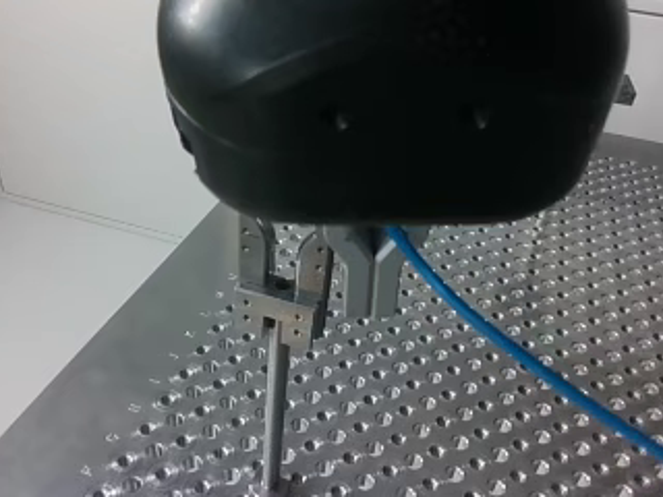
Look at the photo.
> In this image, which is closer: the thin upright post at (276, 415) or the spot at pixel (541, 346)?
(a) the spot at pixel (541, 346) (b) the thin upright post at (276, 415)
b
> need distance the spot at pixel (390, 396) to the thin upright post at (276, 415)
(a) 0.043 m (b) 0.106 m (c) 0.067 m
b
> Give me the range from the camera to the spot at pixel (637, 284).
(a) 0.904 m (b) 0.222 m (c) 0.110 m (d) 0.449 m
d
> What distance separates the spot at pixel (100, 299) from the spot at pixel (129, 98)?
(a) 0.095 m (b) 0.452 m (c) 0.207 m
b
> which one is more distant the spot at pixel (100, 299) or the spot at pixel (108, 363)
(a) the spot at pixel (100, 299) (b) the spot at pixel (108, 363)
a
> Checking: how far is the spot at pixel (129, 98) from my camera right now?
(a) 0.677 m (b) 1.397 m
b
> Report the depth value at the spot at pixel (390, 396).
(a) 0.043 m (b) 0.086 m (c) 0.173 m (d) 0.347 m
d
